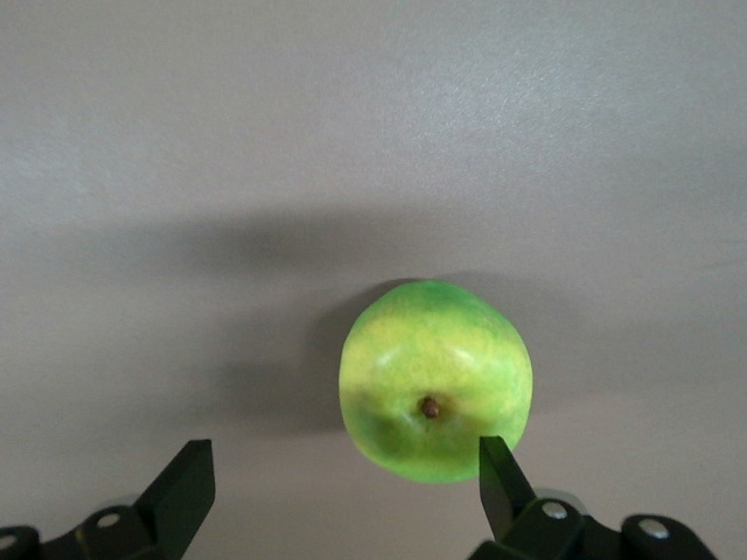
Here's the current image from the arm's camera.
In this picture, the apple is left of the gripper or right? right
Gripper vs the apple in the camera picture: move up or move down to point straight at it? up
